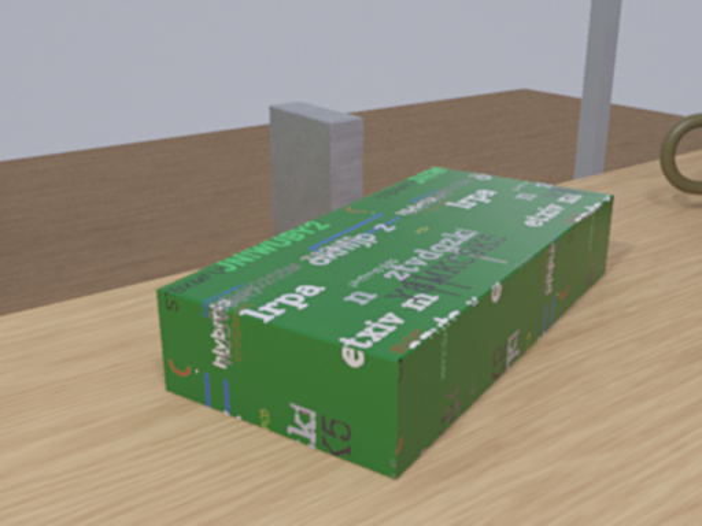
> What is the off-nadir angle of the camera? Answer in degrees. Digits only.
69
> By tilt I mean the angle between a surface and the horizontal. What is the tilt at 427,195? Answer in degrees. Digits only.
0
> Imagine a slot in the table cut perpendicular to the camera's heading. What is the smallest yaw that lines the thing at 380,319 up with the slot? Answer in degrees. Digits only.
56
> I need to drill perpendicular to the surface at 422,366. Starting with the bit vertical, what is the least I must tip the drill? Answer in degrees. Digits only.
90
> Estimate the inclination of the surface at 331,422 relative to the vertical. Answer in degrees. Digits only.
0
